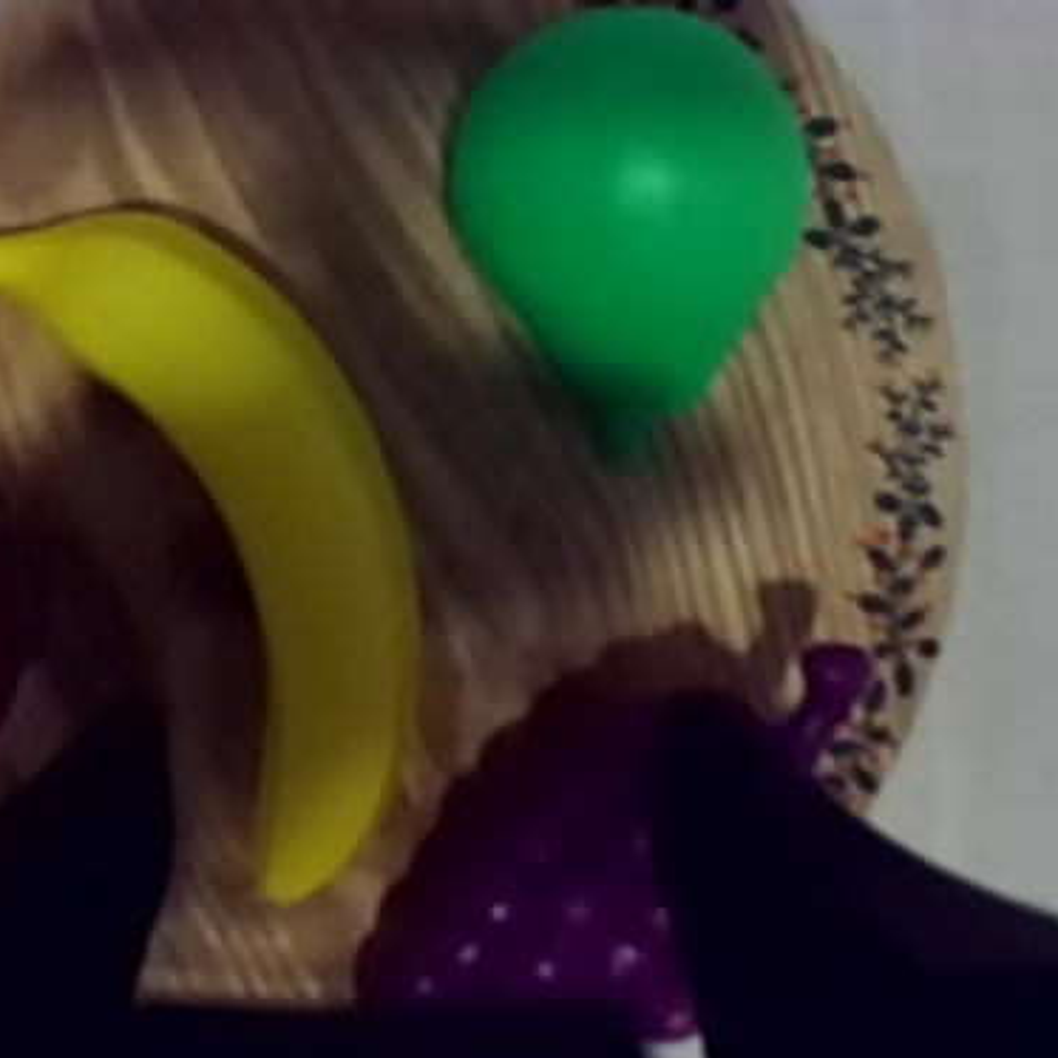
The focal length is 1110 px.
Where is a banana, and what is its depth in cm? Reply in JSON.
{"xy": [177, 324], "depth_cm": 18.3}
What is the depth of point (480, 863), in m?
0.21
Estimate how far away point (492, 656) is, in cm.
23.6
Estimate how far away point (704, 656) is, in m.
0.24
